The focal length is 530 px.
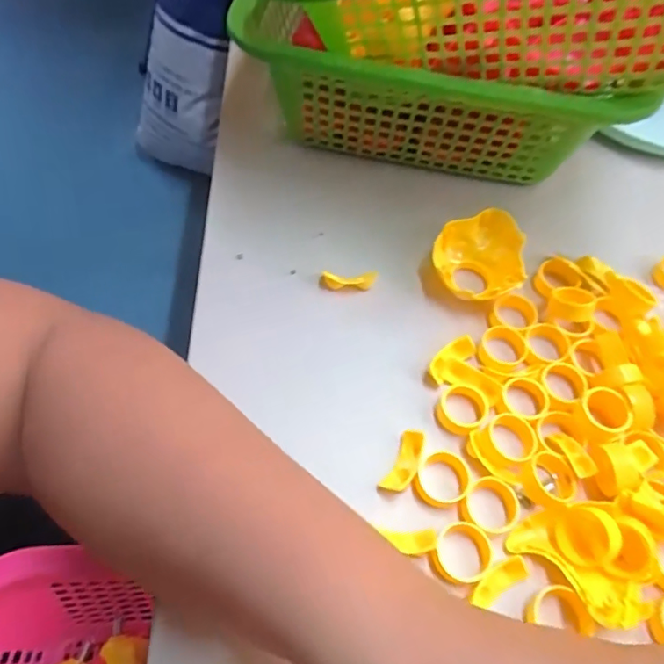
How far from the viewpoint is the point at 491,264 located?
33.3 centimetres

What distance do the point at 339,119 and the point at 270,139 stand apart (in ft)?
0.219

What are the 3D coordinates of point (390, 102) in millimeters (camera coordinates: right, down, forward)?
(36, -141, 325)

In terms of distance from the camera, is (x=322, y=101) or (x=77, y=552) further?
(x=322, y=101)

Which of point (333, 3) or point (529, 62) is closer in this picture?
point (333, 3)

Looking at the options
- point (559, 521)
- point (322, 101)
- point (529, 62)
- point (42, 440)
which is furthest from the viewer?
point (322, 101)

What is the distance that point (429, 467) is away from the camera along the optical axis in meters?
0.270

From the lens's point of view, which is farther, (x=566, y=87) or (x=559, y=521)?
(x=566, y=87)

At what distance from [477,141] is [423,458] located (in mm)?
208

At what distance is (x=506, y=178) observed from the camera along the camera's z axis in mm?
375

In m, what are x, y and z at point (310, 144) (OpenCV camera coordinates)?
(-0.015, -0.135, 0.380)

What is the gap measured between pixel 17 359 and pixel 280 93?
22.5 cm

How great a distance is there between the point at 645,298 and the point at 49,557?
37.3cm

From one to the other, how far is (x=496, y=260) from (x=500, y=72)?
107 millimetres

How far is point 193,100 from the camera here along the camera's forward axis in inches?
45.19

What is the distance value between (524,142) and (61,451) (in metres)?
0.314

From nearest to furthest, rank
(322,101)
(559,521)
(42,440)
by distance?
1. (42,440)
2. (559,521)
3. (322,101)

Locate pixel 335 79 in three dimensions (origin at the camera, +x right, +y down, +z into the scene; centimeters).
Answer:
(0.2, -14.9, 31.2)

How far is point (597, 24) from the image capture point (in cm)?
25.3

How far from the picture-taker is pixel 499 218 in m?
0.328

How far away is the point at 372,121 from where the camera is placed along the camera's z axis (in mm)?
344

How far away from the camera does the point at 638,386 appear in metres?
0.273

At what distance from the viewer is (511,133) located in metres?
0.330
